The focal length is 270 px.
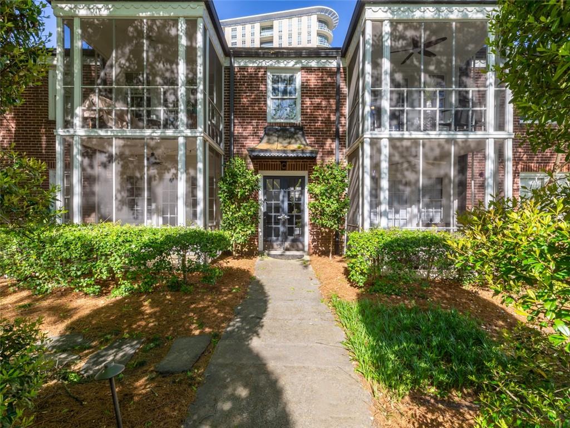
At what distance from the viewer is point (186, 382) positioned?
8.91 ft

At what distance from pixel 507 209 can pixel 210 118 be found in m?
7.56

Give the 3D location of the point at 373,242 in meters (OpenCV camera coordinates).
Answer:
(1.79, 0.58, 5.46)

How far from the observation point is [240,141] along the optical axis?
29.9 ft

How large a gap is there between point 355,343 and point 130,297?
4148mm

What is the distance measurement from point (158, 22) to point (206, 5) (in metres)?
1.42

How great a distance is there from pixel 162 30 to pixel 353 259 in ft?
26.3

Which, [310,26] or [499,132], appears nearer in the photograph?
[499,132]

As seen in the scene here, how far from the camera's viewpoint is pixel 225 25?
6225 centimetres

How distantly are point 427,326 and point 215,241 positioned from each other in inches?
168

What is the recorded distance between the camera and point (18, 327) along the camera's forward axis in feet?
6.79

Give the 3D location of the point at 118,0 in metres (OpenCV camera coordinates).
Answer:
(-4.15, -5.30, 6.72)

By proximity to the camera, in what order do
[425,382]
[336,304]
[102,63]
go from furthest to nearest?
[102,63]
[336,304]
[425,382]

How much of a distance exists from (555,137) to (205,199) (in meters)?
6.84

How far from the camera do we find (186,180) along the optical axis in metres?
7.00

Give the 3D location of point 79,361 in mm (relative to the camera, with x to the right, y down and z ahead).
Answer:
(-2353, 1684, 3088)

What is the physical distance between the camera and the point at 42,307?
4613mm

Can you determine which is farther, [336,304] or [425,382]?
[336,304]

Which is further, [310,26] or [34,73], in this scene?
[310,26]

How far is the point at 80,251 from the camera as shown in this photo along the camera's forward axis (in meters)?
5.06

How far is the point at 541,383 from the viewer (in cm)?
157

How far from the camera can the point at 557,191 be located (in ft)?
6.85

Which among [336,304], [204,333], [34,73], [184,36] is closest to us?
[34,73]
